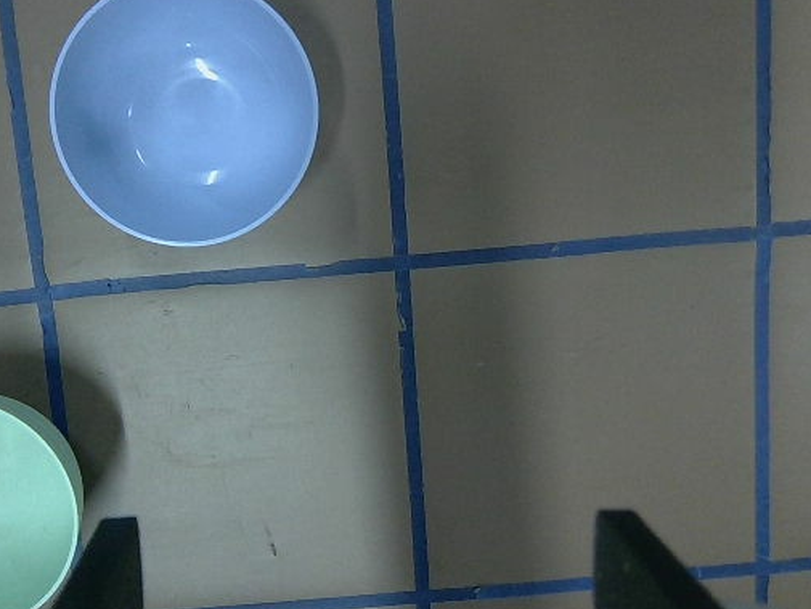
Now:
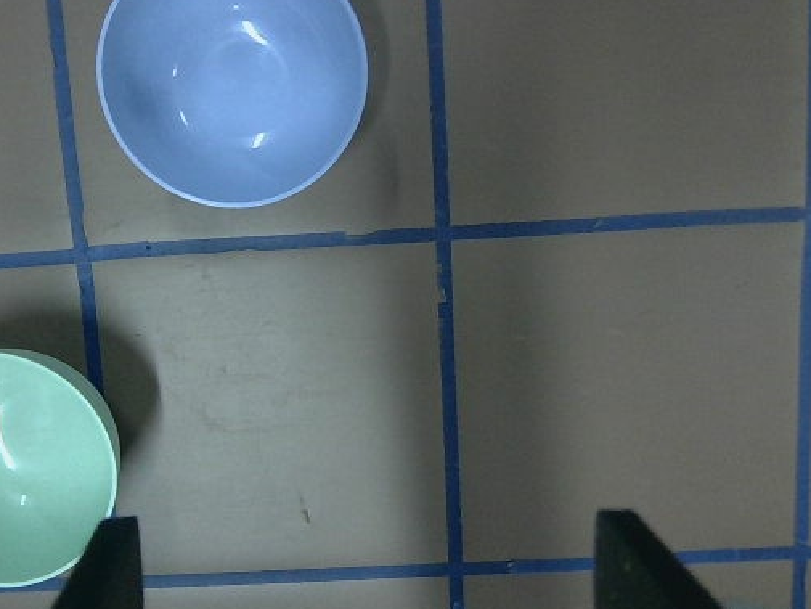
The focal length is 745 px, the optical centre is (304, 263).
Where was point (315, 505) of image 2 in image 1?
[284, 537]
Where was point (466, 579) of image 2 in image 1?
[434, 606]
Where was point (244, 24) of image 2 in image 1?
[198, 62]
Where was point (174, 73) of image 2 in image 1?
[129, 112]
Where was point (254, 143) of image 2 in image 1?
[209, 180]
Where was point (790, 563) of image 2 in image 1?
[752, 578]
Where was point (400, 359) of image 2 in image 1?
[364, 388]
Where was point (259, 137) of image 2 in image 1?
[214, 173]
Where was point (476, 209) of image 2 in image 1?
[434, 238]
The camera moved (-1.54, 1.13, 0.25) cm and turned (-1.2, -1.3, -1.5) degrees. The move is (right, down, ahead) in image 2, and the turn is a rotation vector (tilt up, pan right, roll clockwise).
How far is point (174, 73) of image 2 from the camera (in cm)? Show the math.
In image 1: (129, 112)
Lens distortion: small
Corrected for the turn = (129, 112) rotated by (1.2, 1.3, 1.5) degrees = (150, 92)
Disparity in x = 150 - 174 = -24 px
Pixels from centre = 150 - 304 = -154 px
Depth = (focal length · move right - pixels from centre · move ahead) / disparity = (745 · (-1.54) - (-154) · 0.25) / (-24) = (-1147.3 - (-38.5)) / (-24) = -1108.8 / (-24) = 46.2 cm
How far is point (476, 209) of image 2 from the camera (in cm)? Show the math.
In image 1: (434, 238)
Lens distortion: small
Corrected for the turn = (434, 238) rotated by (1.2, 1.3, 1.5) degrees = (452, 226)
Disparity in x = 452 - 476 = -24 px
Pixels from centre = 452 - 304 = 148 px
Depth = (focal length · move right - pixels from centre · move ahead) / disparity = (745 · (-1.54) - 148 · 0.25) / (-24) = (-1147.3 - 37) / (-24) = -1184.3 / (-24) = 49.3 cm
